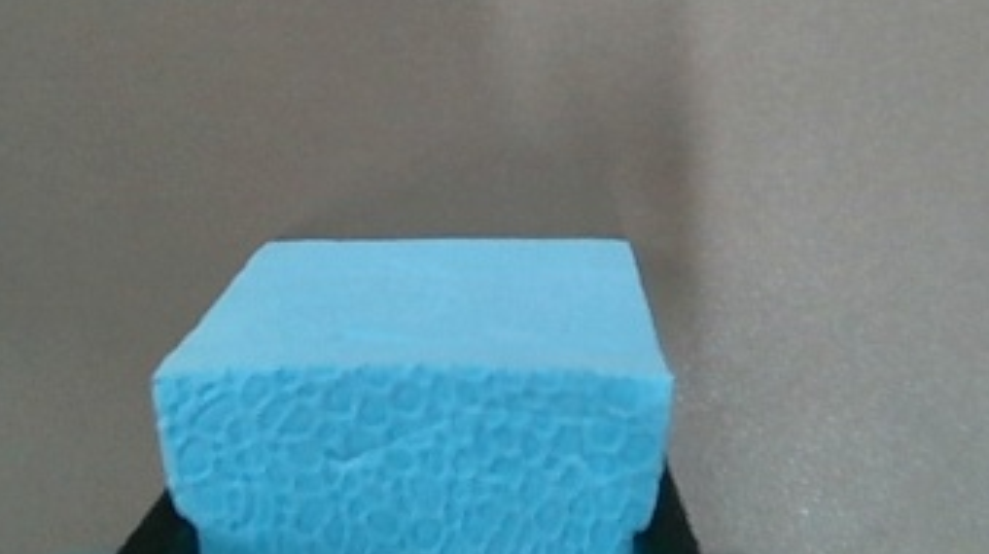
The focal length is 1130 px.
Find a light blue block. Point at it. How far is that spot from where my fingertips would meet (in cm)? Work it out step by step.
Where the fingertips would meet: at (428, 539), depth ~ 16.4 cm
Light blue block: at (415, 427), depth ~ 12.7 cm
Ahead = object depth - fingertip depth = 12.7 - 16.4 = -3.7 cm
Right of the fingertips ~ 0.1 cm
Down from the fingertips ~ -2.7 cm
Total distance = sqrt(ahead**2 + right**2 + down**2) = sqrt((-3.7)**2 + 0.1**2 + (-2.7)**2) = 4.6 cm
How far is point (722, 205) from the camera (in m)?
0.183
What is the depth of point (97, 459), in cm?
19.2
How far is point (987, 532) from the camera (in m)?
0.187
